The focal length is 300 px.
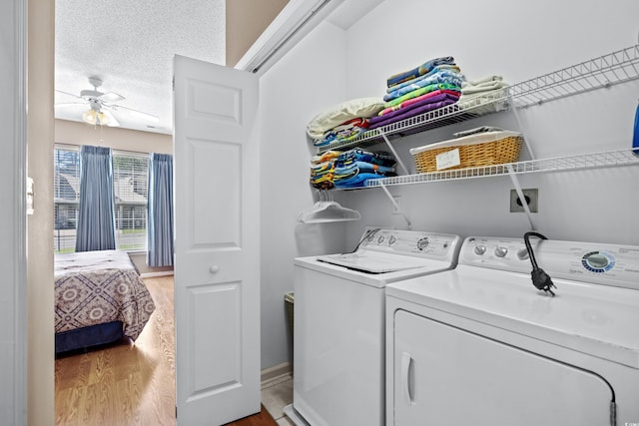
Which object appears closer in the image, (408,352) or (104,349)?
(408,352)

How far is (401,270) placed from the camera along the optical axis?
1324mm

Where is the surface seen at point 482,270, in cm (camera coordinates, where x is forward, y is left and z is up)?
(132, -73, -26)

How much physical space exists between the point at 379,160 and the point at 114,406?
2.27m

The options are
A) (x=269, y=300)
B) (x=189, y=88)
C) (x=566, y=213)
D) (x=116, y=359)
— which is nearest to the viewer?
(x=566, y=213)

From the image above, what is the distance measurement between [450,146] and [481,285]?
64cm

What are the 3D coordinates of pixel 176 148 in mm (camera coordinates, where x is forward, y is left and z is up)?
(1535, 739, 335)

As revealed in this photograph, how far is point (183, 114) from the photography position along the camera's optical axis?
1.55m

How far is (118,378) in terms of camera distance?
2.15m

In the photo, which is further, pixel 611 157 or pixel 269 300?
pixel 269 300

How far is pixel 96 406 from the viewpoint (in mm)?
1832

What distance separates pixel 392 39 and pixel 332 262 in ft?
5.25

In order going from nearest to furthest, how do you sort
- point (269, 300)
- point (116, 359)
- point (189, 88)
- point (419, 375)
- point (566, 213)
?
point (419, 375) → point (566, 213) → point (189, 88) → point (269, 300) → point (116, 359)

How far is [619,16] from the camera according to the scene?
3.71 feet

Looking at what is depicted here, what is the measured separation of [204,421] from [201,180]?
4.26 feet

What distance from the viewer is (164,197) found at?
223 inches

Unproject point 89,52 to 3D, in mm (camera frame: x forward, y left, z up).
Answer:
(2889, 2235, 1561)

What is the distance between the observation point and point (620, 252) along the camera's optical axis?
1.03 m

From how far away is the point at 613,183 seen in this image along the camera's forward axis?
1156mm

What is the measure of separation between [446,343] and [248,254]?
1168 millimetres

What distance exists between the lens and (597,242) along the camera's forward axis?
1.16 m

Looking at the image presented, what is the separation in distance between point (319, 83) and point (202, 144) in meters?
1.13

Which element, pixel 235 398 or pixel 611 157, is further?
pixel 235 398
